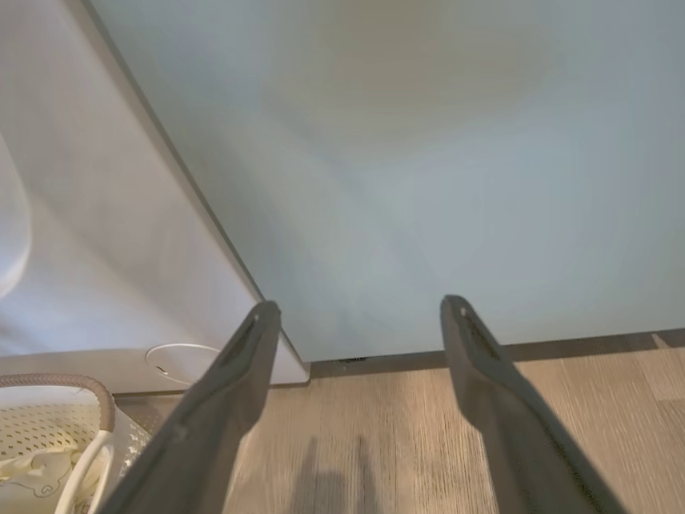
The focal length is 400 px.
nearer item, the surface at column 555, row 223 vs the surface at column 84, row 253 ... The surface at column 555, row 223.
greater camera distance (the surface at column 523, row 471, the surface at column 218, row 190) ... The surface at column 218, row 190.
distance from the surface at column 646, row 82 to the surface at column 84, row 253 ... 14.9 inches.
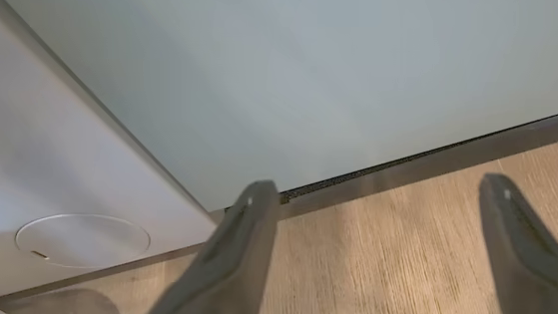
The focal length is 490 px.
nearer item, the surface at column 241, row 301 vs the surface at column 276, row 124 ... The surface at column 241, row 301.
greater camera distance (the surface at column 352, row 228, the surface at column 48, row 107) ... The surface at column 352, row 228.
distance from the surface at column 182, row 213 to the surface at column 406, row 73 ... 10.0 inches.
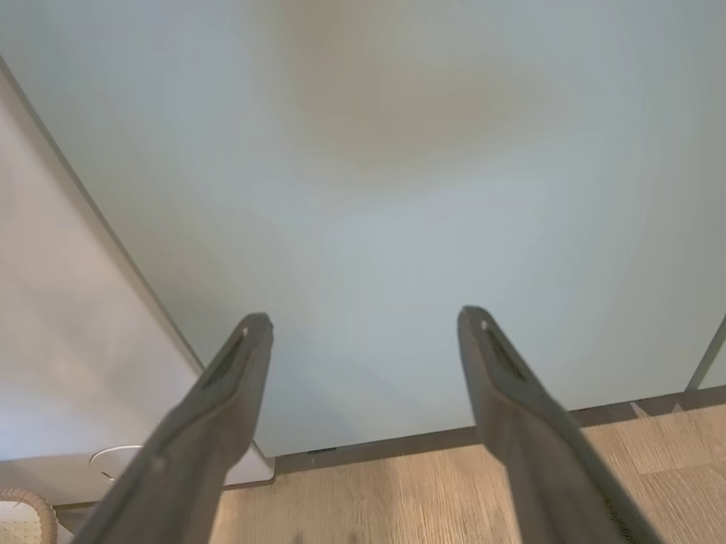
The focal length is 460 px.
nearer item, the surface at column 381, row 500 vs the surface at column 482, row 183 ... The surface at column 482, row 183.
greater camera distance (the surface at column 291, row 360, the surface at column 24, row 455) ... The surface at column 24, row 455.
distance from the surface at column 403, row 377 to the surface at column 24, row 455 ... 14.5 inches.
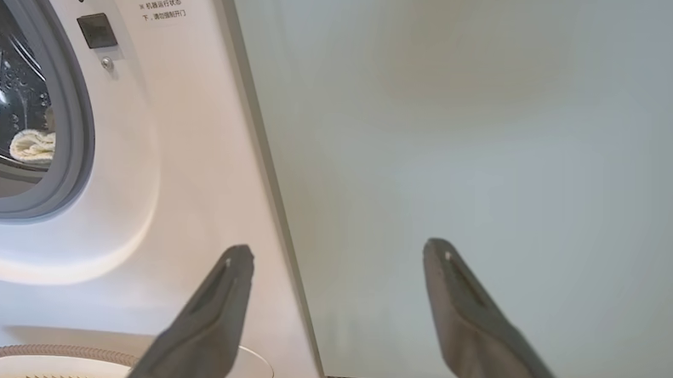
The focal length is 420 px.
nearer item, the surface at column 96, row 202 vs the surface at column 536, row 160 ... The surface at column 536, row 160.
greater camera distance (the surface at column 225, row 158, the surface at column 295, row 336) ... The surface at column 295, row 336.
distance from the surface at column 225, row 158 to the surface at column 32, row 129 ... 10.8 inches.
